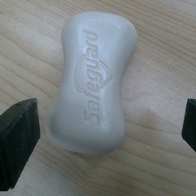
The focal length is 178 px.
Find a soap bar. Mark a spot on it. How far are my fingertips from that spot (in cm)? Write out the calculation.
Where the fingertips would meet: pixel (110, 108), depth ≈ 11.2 cm
Soap bar: pixel (96, 79), depth ≈ 10.4 cm
Ahead = object depth - fingertip depth = 10.4 - 11.2 = -0.8 cm
Right of the fingertips ≈ -0.9 cm
Down from the fingertips ≈ -1.7 cm
Distance = √(ahead² + right² + down²) = √((-0.8)² + (-0.9)² + (-1.7)²) = 2.1 cm
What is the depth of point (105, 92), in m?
0.104
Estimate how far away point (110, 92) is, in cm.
10.5
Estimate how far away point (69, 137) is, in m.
0.104
